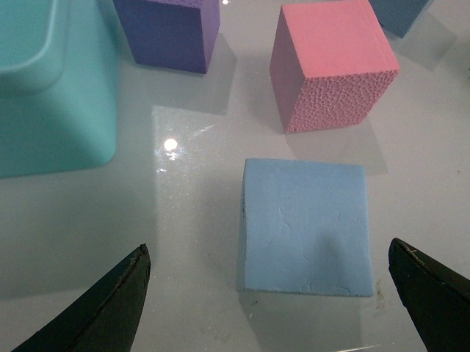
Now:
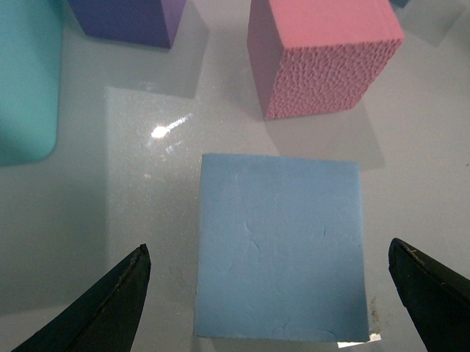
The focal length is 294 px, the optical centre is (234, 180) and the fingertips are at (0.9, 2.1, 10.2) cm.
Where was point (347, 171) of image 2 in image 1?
[356, 172]
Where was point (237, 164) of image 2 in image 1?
[272, 166]
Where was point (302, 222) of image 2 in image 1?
[322, 209]
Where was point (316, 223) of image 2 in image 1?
[333, 210]
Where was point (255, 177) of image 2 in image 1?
[286, 175]
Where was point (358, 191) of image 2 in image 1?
[364, 187]
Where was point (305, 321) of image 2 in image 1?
[326, 280]
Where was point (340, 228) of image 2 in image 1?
[350, 214]
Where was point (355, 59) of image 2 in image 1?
[361, 85]
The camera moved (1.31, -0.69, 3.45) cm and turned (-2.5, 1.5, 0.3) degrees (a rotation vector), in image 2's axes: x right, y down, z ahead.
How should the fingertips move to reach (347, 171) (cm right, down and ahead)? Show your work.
Match in image 1: (356, 172)
Lens distortion: small
Corrected for the turn = (356, 172) rotated by (2.5, -1.5, -0.3) degrees = (347, 159)
Disparity in y = 159 - 171 = -12 px
Pixels from centre = 159 - 180 = -21 px
Depth = (focal length * move down - pixels from centre * move ahead) / disparity = (294 * (-0.69) - (-21) * 3.45) / (-12) = (-202.86 - (-72.45)) / (-12) = -130.41 / (-12) = 10.9 cm
Right of the camera = (x - centre x) * depth / focal length = (347 - 234) * 10.9 / 294 = 4.2 cm
Down from the camera = (y - centre y) * depth / focal length = (171 - 180) * 10.9 / 294 = -0.3 cm
Offset = (right, down, depth) - fingertips = (4.2, -0.3, 10.9) - (0.9, 2.1, 10.2) = (3.3, -2.4, 0.7) cm
Is that point where the fingertips would close? no
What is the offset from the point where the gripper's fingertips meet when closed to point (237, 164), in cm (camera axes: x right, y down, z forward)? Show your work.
Match in image 1: (272, 166)
Lens distortion: small
Corrected for the turn = (272, 166) rotated by (2.5, -1.5, -0.3) degrees = (264, 153)
Disparity in x = 264 - 237 = 27 px
Pixels from centre = 264 - 234 = 30 px
Depth = (focal length * move right - pixels from centre * move ahead) / disparity = (294 * 1.31 - 30 * 3.45) / 27 = (385.14 - 103.5) / 27 = 281.64 / 27 = 10.4 cm
Right of the camera = (x - centre x) * depth / focal length = (237 - 234) * 10.4 / 294 = 0.1 cm
Down from the camera = (y - centre y) * depth / focal length = (164 - 180) * 10.4 / 294 = -0.6 cm
Offset = (right, down, depth) - fingertips = (0.1, -0.6, 10.4) - (0.9, 2.1, 10.2) = (-0.8, -2.7, 0.2) cm
Is that point where the fingertips would close? no
